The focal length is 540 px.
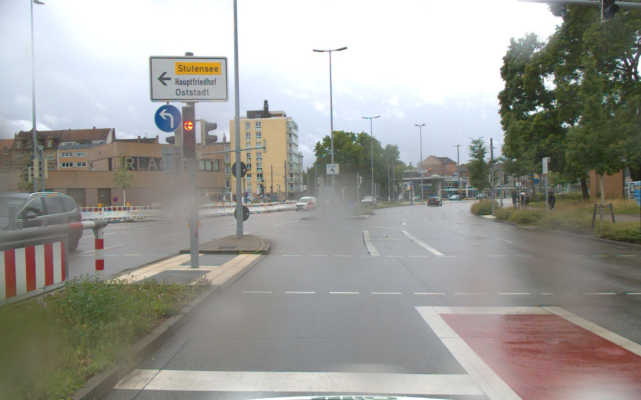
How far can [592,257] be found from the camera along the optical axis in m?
14.0

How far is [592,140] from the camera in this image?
65.1 feet

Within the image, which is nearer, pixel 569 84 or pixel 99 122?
pixel 99 122

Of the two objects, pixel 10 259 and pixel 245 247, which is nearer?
pixel 10 259

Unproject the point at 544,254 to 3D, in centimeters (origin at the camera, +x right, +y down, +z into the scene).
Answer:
(617, 155, 1521)

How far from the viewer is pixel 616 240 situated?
18.2 m

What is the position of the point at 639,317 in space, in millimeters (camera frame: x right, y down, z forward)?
(4047, 1490, 6962)

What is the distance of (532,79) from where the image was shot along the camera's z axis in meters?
46.5

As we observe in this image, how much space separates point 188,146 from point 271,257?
5053 centimetres

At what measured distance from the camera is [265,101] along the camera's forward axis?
12.2 metres

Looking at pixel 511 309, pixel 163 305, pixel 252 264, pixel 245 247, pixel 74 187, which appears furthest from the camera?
pixel 74 187

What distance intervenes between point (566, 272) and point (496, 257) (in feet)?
10.5

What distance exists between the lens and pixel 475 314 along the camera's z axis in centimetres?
720

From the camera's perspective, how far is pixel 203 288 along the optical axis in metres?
8.52

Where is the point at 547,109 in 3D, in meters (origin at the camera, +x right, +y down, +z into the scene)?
(20.82, -7.87, 50.70)

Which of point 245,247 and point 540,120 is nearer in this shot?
point 245,247

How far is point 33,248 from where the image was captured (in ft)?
20.7

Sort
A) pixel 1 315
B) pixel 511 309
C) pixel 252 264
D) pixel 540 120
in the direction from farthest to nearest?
pixel 540 120
pixel 252 264
pixel 511 309
pixel 1 315

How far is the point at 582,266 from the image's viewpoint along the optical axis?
12.2 metres

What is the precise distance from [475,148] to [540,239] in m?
33.2

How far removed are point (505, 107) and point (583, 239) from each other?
3463cm

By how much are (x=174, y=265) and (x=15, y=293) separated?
6.50m

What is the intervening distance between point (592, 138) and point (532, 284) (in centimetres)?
1232
